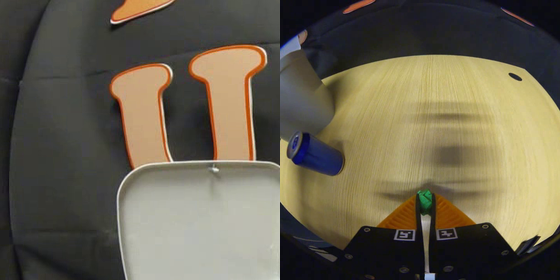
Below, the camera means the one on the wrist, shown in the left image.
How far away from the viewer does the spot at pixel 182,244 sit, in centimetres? I'd estimate 30.1 cm.
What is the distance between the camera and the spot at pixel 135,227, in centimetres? Its depth is about 29.0 cm.
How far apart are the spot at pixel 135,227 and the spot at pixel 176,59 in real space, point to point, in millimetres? I'd say 403 mm.
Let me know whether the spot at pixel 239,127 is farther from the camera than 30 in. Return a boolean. false
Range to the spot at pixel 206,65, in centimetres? 48.2 cm, roughly.
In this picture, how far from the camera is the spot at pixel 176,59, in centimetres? 57.2 cm or so.
